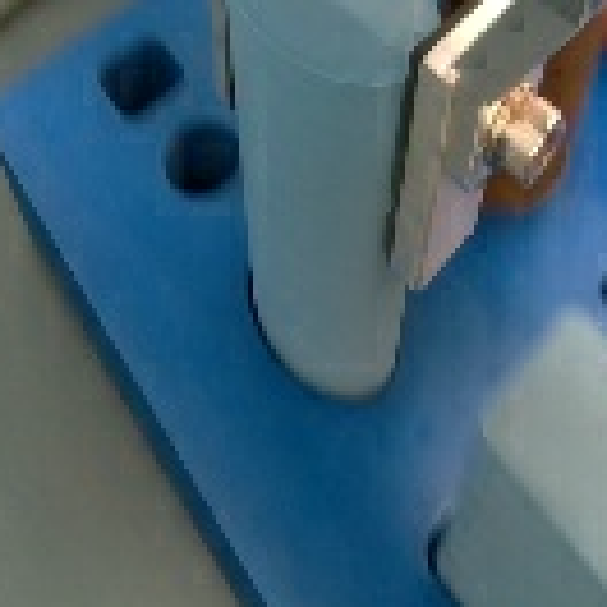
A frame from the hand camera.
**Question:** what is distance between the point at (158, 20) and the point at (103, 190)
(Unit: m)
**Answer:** That's roughly 0.056 meters.

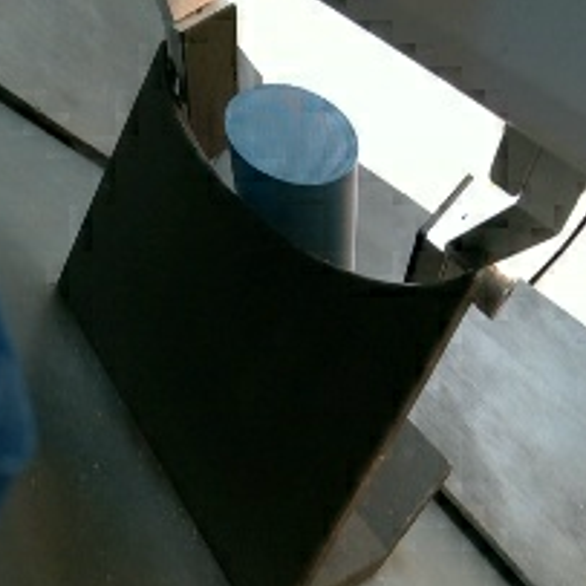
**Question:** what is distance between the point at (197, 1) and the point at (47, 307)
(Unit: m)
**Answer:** That's roughly 0.087 meters.

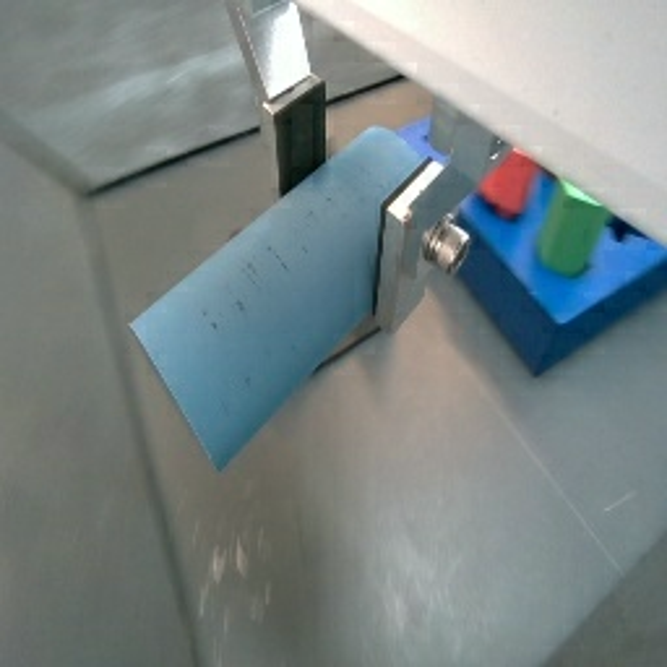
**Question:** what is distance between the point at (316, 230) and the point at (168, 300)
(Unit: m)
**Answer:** That's roughly 0.045 meters.

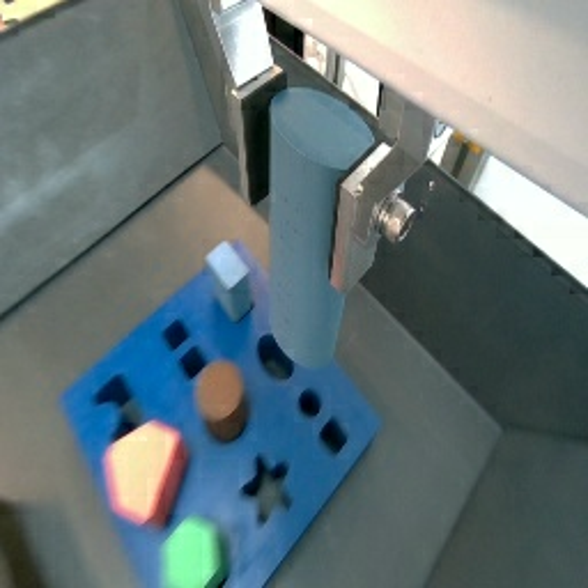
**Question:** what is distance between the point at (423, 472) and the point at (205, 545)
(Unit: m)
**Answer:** That's roughly 0.237 meters.

